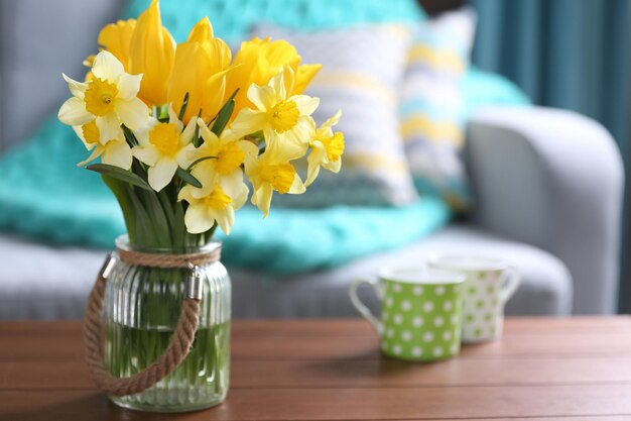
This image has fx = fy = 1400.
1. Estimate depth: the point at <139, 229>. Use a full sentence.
The point at <139, 229> is at a depth of 1.59m.
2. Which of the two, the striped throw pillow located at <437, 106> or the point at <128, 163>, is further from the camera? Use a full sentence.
Of the striped throw pillow located at <437, 106> and the point at <128, 163>, the camera is farther from the striped throw pillow located at <437, 106>.
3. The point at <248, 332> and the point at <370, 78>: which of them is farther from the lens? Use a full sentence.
Comparing the point at <248, 332> with the point at <370, 78>, the object at greater depth is the point at <370, 78>.
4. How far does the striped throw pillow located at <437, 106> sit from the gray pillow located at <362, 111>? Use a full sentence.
The 3D distance between the gray pillow located at <362, 111> and the striped throw pillow located at <437, 106> comes to 0.21m.
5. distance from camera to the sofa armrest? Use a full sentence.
From where the picture was taken, the sofa armrest is about 2.48m away.
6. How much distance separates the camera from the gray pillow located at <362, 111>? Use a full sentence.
The camera sees the gray pillow located at <362, 111> at a depth of 2.61m.
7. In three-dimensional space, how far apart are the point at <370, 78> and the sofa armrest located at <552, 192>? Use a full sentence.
The sofa armrest located at <552, 192> lies at a distance from the point at <370, 78> of about 0.43m.
